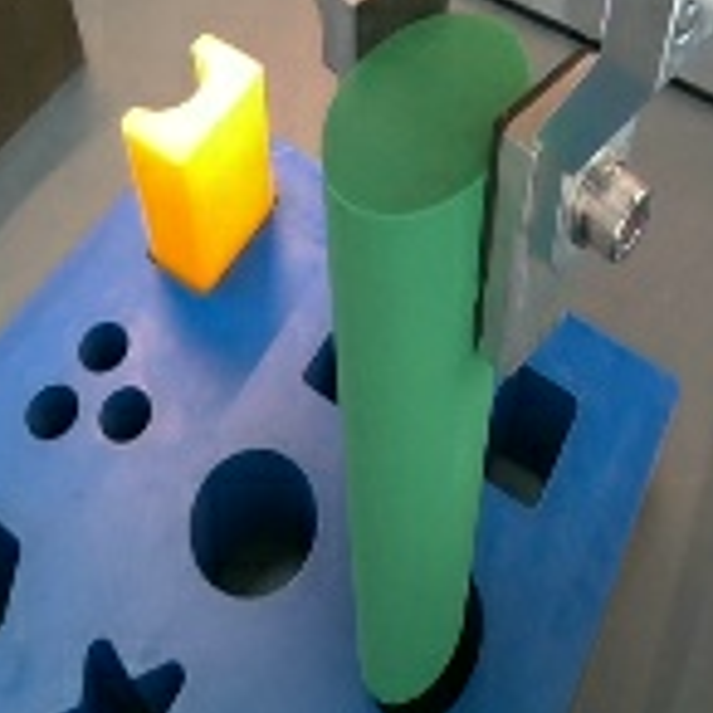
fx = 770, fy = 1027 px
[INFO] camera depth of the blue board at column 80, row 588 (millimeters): 251
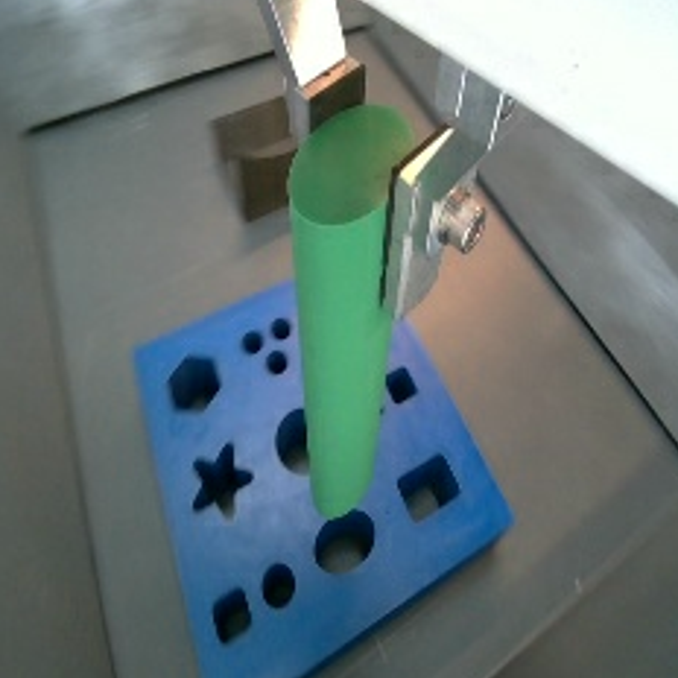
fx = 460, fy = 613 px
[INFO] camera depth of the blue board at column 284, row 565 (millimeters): 319
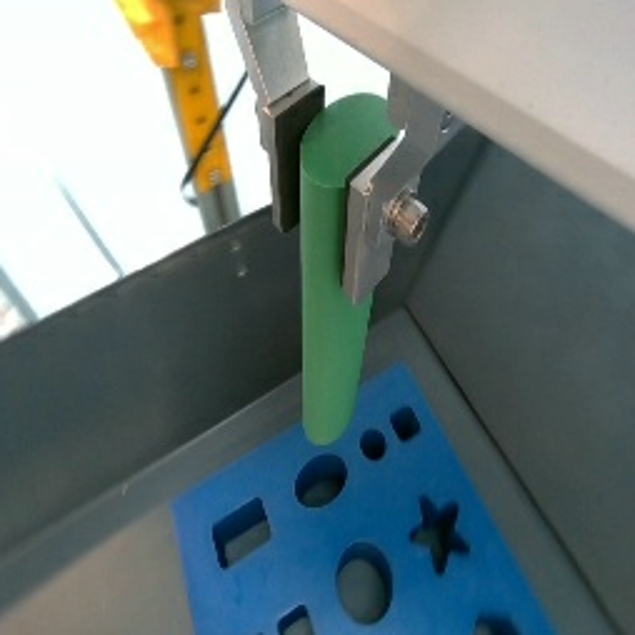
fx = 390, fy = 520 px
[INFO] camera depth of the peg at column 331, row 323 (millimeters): 167
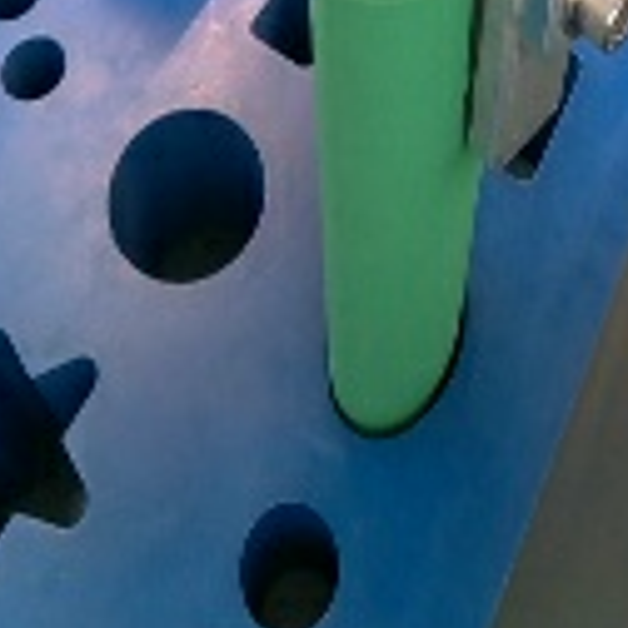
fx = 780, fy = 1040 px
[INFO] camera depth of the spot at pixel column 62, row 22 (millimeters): 243
